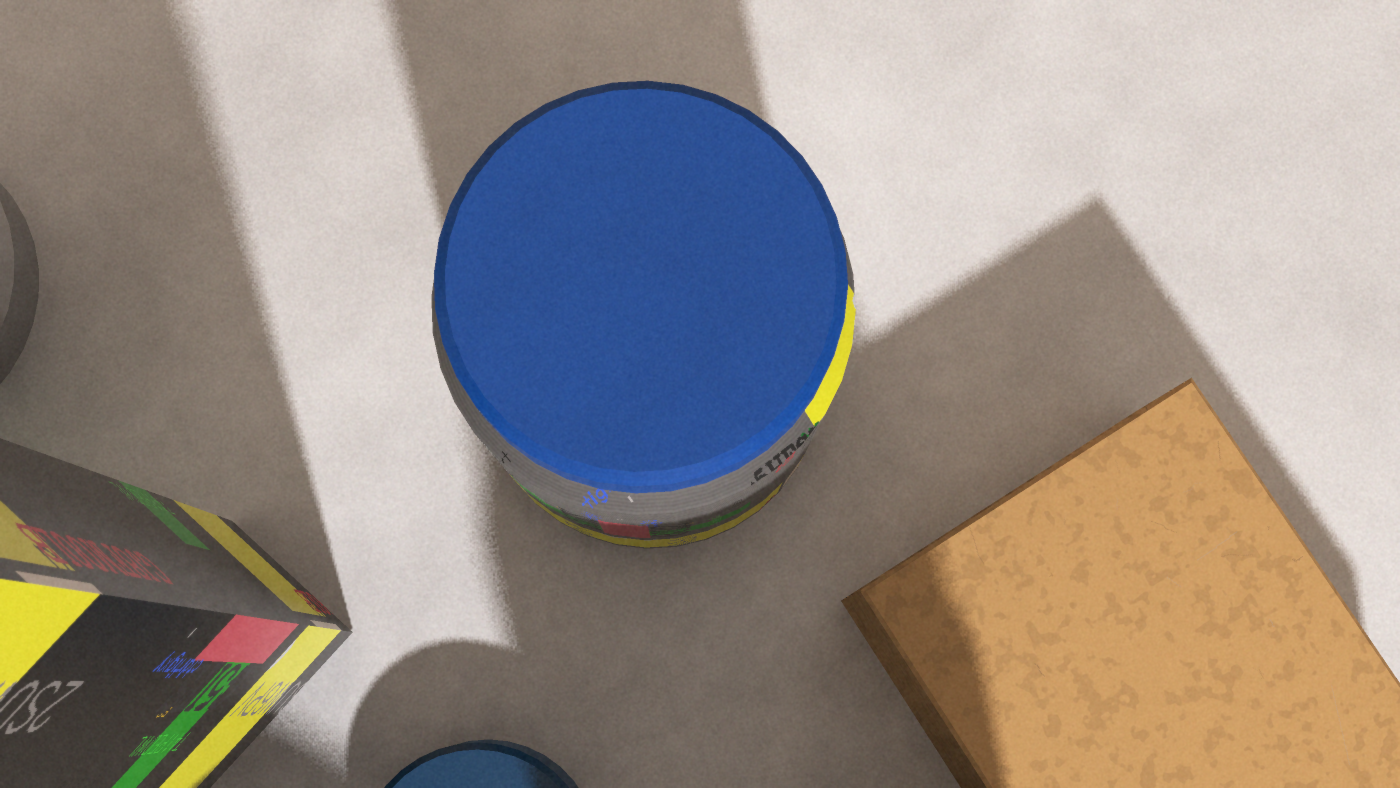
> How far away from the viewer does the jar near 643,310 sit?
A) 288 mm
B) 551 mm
A
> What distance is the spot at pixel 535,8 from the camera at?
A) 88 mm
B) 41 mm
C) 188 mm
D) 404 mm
D
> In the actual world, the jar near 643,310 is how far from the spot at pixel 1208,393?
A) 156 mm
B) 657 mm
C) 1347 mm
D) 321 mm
A
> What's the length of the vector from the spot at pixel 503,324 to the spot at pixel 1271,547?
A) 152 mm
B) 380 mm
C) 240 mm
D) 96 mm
A
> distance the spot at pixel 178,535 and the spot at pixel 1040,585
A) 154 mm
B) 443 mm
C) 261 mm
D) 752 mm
A
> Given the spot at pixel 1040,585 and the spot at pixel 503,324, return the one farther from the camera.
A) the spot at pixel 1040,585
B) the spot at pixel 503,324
A
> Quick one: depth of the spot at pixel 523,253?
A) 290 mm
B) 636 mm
A
